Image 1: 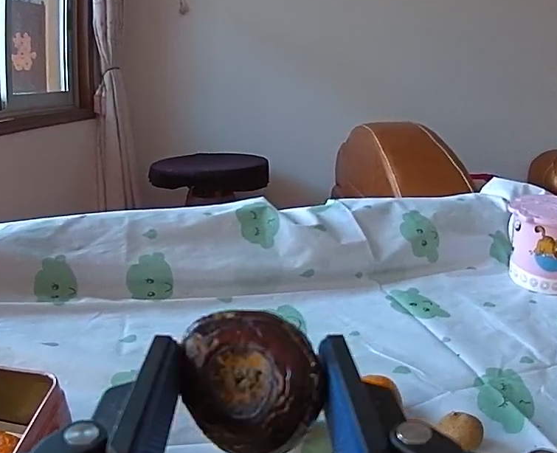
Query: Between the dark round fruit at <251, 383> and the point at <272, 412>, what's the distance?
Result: ~0.3 inches.
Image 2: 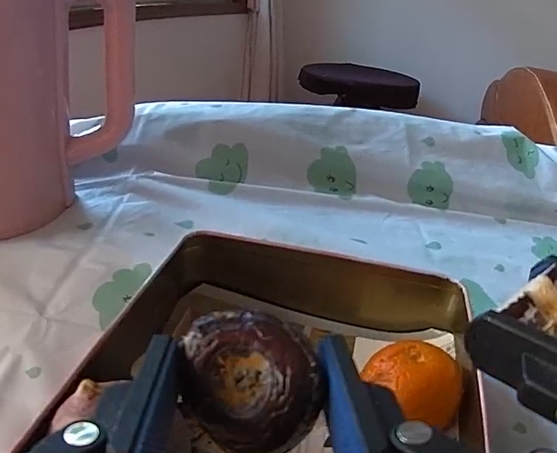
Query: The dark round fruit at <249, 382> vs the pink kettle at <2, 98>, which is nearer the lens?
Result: The dark round fruit.
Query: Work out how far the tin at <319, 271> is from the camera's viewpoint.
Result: ~9.2 inches.
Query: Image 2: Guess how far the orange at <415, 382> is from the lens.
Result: ~6.6 inches.
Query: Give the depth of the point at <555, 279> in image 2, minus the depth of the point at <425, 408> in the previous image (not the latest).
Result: -5.6 inches.
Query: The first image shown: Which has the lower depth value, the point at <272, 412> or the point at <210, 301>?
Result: The point at <272, 412>.
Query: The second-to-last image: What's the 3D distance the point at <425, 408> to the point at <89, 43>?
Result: ~94.7 inches.
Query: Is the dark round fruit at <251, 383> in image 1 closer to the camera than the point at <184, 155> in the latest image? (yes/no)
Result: Yes.
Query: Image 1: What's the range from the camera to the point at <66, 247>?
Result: ~15.7 inches.
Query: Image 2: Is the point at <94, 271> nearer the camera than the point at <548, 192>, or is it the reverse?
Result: The point at <94, 271>.
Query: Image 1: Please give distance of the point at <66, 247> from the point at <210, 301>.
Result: ~6.0 inches.
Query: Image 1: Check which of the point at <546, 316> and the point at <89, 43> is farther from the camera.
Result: The point at <89, 43>.
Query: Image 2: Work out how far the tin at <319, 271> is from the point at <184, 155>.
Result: ~8.1 inches.
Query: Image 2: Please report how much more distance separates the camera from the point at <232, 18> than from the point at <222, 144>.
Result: ~66.1 inches.
